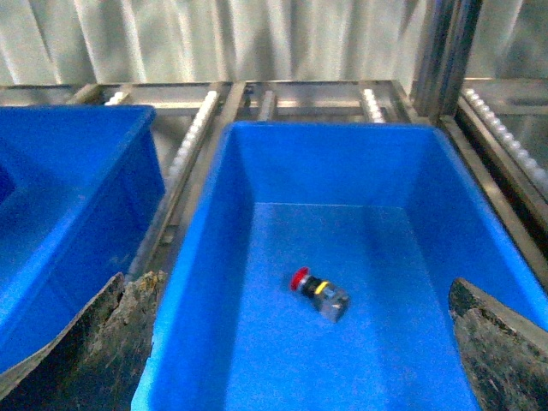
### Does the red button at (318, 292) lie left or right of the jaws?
right

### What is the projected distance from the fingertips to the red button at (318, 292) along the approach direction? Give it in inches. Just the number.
10.5

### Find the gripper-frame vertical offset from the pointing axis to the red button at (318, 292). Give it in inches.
down: 10.2

